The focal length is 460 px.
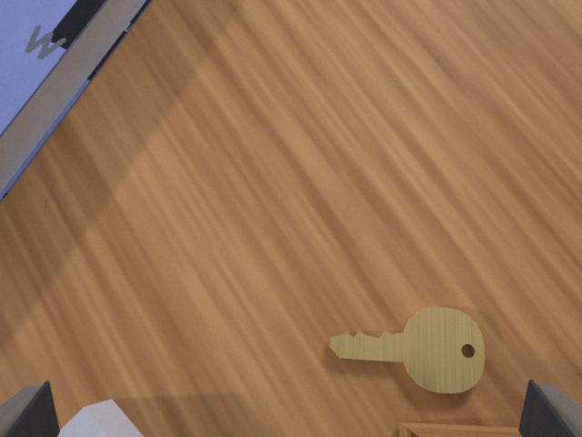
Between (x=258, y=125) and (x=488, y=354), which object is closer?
(x=488, y=354)

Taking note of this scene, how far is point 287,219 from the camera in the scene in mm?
152

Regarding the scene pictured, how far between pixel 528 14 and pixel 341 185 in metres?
0.099

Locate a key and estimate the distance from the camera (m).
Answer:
[425,349], 0.138 m

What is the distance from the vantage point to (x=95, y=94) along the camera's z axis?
164mm

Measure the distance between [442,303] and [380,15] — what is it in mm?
107

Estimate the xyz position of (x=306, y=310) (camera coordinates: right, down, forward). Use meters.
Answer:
(0.005, 0.029, 0.144)

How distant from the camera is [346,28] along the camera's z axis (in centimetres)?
17.2

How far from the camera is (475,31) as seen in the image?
0.171 m

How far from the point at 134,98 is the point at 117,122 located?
0.034 feet

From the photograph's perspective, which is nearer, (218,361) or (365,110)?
(218,361)

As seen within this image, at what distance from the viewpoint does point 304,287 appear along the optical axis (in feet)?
0.480

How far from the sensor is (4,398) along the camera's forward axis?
138 mm

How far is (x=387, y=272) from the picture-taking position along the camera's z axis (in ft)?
0.484

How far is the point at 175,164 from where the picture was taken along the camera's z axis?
15.7 cm

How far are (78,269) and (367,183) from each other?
0.098 metres

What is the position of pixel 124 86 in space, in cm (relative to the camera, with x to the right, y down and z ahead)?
(-6.0, -4.7, 16.5)
